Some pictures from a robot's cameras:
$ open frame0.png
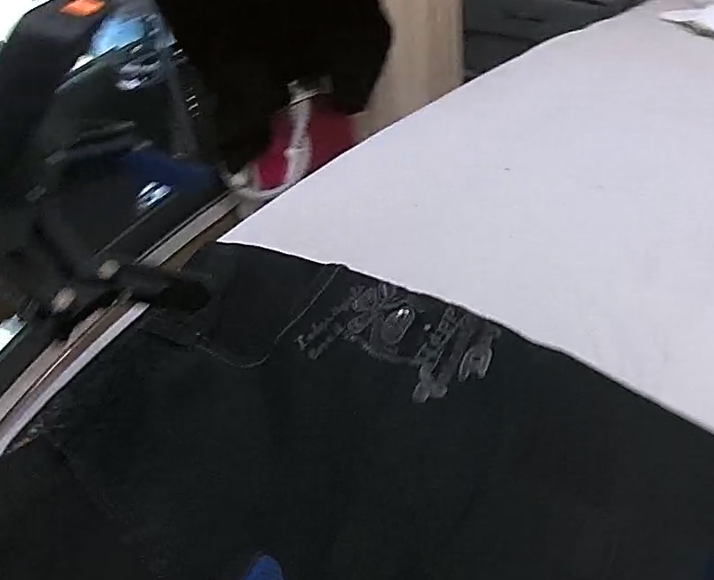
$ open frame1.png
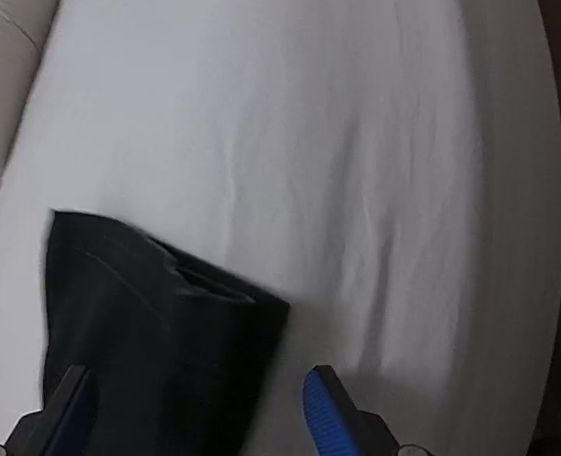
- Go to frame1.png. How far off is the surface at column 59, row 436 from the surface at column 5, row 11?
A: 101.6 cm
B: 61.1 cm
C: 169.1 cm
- A
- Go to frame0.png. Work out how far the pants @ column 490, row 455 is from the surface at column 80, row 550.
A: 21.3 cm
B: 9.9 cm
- A
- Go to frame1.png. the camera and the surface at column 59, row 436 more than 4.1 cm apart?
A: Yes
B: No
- A
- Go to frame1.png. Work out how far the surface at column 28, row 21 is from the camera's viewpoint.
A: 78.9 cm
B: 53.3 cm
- A
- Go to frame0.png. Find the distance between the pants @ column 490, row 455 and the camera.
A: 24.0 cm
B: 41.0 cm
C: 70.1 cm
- A
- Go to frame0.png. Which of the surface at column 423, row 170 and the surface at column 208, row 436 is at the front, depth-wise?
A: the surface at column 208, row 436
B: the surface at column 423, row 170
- A
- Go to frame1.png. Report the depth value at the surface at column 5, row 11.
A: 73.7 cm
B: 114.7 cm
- A
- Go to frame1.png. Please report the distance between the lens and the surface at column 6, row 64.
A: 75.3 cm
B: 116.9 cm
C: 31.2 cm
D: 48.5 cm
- A
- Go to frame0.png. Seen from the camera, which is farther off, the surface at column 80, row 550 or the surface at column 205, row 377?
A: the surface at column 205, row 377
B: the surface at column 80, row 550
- A
